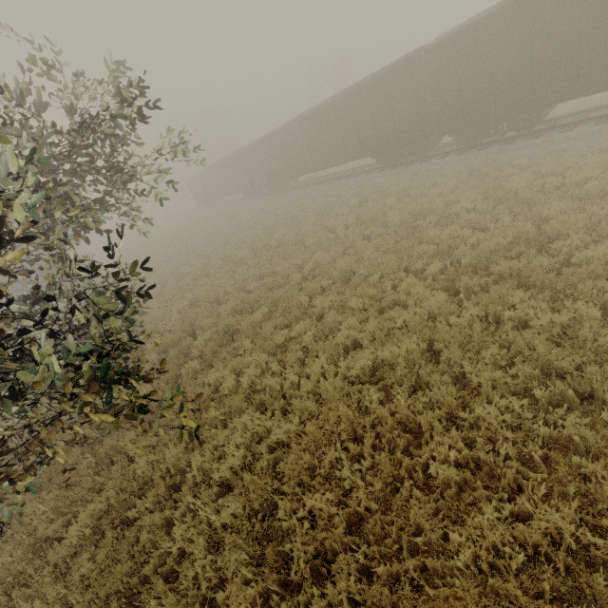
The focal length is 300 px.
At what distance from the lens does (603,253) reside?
5.78m

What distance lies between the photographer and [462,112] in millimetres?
13648

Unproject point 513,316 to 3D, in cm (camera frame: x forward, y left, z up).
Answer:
(578, -398, -24)

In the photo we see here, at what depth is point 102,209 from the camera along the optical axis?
506 centimetres

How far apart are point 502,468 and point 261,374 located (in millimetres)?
4812

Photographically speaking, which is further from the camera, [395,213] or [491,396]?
[395,213]

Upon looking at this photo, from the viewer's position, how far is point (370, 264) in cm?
987

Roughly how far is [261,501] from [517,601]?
314 cm

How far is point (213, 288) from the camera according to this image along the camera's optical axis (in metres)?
14.0

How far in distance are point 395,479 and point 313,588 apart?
66.1 inches

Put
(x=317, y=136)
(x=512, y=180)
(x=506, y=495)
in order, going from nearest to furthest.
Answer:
(x=506, y=495) < (x=512, y=180) < (x=317, y=136)

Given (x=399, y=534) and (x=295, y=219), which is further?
(x=295, y=219)

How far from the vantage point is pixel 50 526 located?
577 cm

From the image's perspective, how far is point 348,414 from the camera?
5.16 m

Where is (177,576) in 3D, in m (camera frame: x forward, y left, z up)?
(4.51, 1.88, -4.04)

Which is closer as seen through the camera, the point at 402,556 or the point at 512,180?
the point at 402,556

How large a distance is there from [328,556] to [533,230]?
26.1ft

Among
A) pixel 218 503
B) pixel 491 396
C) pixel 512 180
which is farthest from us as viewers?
pixel 512 180

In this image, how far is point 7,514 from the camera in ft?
13.3

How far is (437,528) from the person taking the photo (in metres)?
3.58

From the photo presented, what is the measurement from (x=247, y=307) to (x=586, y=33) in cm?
1429

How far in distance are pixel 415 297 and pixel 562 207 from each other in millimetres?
4383
